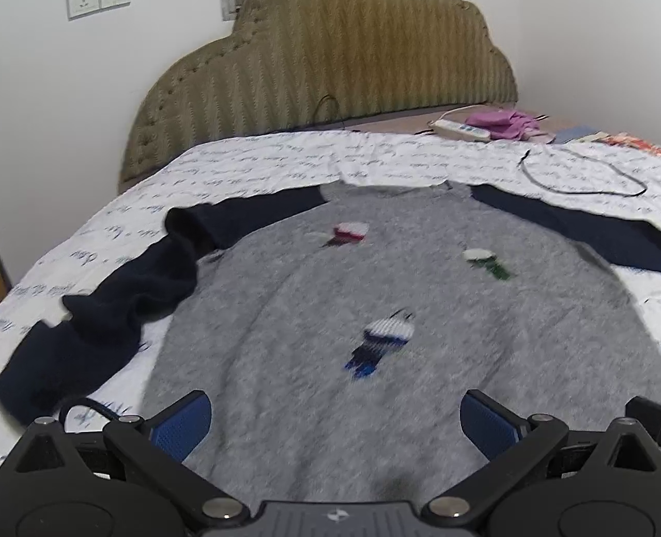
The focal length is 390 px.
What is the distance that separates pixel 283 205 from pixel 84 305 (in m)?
0.275

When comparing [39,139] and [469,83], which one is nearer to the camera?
[39,139]

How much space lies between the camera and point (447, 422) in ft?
0.651

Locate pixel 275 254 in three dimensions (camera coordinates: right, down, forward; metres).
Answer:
(-0.054, -0.014, 0.377)

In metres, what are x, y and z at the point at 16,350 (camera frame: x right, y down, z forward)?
(-0.250, 0.059, 0.228)

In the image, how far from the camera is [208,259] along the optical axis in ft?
1.204

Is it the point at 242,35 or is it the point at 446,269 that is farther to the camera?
the point at 242,35

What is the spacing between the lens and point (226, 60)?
953mm

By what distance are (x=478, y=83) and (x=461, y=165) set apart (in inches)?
55.86

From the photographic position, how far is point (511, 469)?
65mm

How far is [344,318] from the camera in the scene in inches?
11.40

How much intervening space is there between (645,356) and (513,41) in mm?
2338

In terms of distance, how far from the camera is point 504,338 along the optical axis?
0.256m

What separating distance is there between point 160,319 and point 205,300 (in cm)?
4.3

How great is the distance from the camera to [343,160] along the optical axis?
0.680 m

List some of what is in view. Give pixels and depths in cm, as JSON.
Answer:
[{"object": "white bedspread", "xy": [248, 175], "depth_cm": 64.4}, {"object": "power strip", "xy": [460, 128], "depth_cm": 105.0}, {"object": "padded headboard", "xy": [331, 61], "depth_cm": 116.3}, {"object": "grey sweater", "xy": [393, 309], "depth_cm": 29.5}]

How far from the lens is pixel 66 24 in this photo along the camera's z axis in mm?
661

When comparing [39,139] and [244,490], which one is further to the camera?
[39,139]
